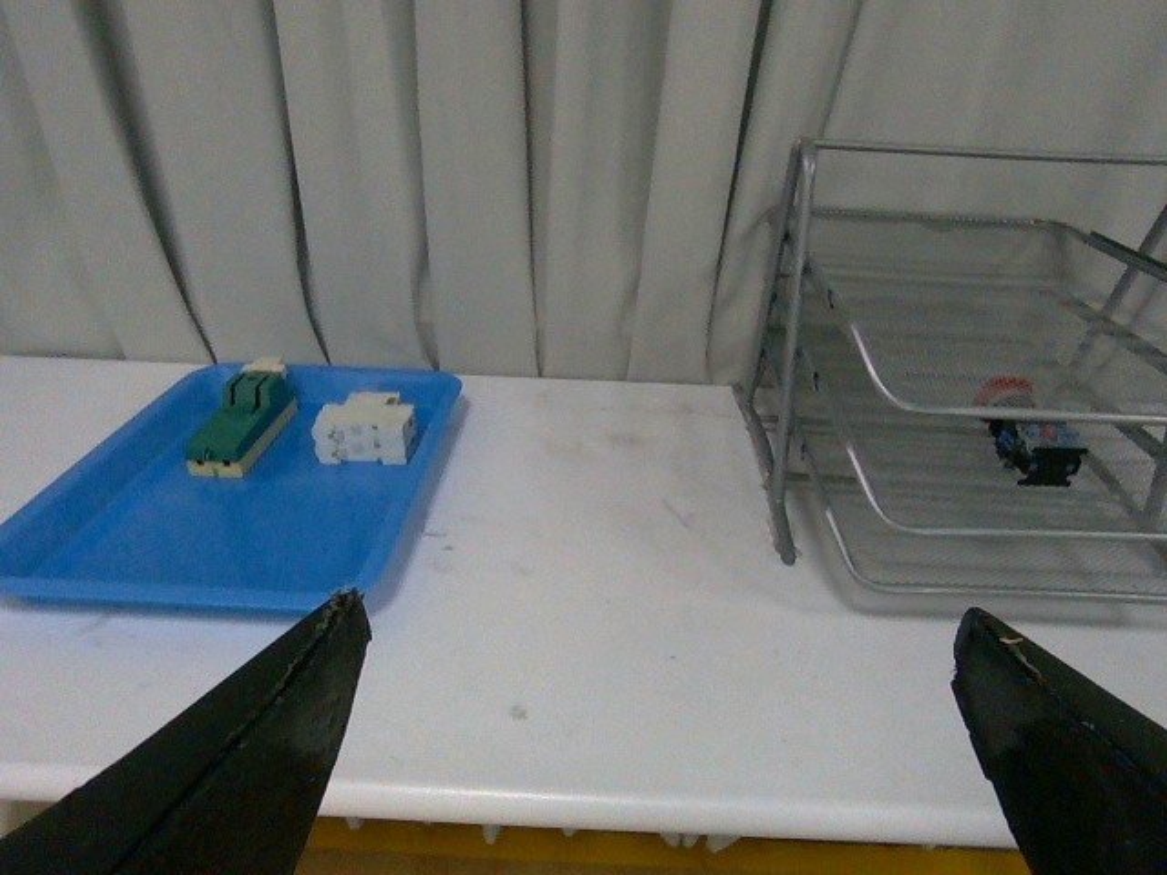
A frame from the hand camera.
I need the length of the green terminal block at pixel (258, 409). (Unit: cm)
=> About 12 centimeters, I think.
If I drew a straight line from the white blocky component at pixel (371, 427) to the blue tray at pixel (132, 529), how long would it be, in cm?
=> roughly 19 centimeters
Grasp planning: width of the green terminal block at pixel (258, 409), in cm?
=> It measures about 5 centimeters.
